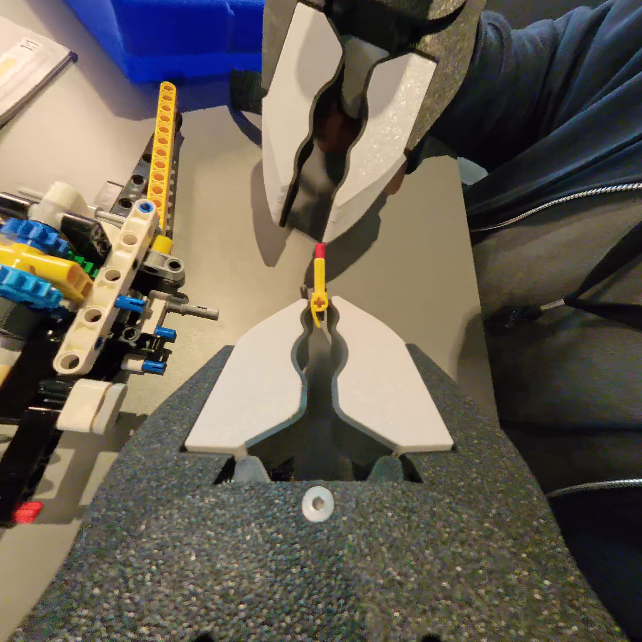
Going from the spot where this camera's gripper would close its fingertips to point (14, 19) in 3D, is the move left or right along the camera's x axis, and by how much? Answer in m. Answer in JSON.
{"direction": "left", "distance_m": 0.179}

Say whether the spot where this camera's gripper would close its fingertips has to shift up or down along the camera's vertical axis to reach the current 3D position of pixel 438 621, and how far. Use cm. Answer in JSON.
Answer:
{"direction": "down", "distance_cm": 5.1}

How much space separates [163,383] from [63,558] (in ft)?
0.22

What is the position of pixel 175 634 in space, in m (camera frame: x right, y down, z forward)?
(-0.020, 0.043, 0.037)

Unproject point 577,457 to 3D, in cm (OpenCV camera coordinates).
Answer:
(17.3, 9.2, 18.2)

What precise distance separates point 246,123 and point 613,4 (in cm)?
33.1

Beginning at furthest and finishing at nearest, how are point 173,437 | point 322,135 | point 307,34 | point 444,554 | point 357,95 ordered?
point 322,135
point 357,95
point 307,34
point 173,437
point 444,554

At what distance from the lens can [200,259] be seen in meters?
0.15

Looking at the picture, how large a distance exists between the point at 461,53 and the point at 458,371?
179 millimetres

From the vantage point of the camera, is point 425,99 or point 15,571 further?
point 425,99

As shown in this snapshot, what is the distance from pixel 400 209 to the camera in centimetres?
23.3

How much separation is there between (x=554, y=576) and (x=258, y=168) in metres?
0.23

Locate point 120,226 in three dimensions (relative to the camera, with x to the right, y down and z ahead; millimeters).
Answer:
(-79, -37, 106)

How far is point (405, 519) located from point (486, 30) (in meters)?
0.36

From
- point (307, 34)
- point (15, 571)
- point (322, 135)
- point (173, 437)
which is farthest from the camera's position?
point (322, 135)

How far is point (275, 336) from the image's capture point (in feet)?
0.33

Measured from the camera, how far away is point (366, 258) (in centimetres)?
20.0

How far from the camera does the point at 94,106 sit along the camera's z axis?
159 mm

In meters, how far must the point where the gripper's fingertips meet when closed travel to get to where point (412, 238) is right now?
0.13

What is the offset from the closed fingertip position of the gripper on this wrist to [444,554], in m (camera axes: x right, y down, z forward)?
(0.021, 0.047, -0.101)

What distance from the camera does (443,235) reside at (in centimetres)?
24.4

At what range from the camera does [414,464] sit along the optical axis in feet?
0.20

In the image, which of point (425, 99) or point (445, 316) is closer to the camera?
point (425, 99)

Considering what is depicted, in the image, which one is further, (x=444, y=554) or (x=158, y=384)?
(x=158, y=384)

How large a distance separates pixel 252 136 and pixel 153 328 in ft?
0.52

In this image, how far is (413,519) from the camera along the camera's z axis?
48mm

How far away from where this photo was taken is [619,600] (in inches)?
6.60
